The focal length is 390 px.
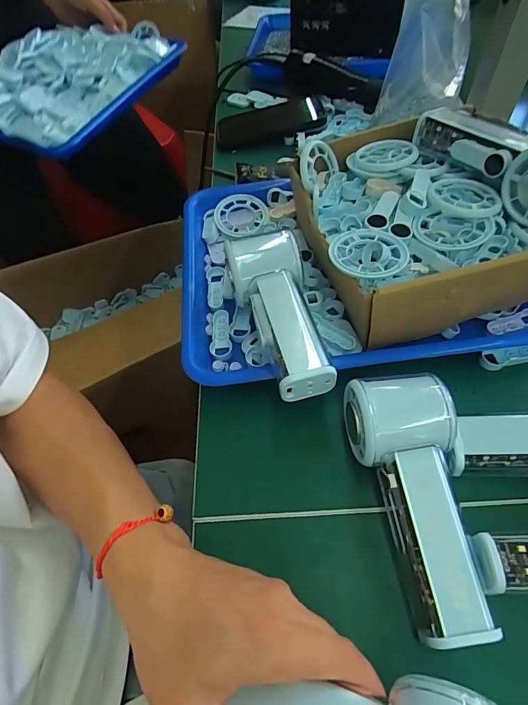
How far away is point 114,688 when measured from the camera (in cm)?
26.6

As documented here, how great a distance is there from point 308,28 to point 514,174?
538 millimetres

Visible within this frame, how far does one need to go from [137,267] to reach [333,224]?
626mm

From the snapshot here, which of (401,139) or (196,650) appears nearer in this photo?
(196,650)

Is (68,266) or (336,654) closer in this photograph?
(336,654)

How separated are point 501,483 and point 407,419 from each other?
0.077m

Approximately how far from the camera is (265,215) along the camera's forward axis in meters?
0.418

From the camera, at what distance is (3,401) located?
0.263m

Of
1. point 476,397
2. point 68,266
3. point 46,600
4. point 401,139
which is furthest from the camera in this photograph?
point 68,266

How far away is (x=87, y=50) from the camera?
1.823 ft

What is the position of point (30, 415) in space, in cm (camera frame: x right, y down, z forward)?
(-16.3, 4.4, 27.3)

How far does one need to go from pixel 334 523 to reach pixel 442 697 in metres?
0.115

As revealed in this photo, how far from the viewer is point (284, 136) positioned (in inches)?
20.53

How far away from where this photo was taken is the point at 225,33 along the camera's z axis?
844 mm

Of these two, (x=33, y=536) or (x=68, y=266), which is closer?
(x=33, y=536)

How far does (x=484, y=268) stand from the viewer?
0.258 m

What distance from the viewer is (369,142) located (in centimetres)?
36.8

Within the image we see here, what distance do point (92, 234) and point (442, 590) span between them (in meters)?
0.911

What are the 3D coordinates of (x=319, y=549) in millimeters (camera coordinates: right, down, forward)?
(36, 129, 255)

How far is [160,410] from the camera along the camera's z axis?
1.945 ft

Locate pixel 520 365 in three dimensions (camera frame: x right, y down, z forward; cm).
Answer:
(20.6, 1.0, 31.2)

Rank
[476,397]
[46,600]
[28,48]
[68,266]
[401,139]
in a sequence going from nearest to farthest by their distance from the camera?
1. [46,600]
2. [476,397]
3. [401,139]
4. [28,48]
5. [68,266]

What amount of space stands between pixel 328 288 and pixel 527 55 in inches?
12.64
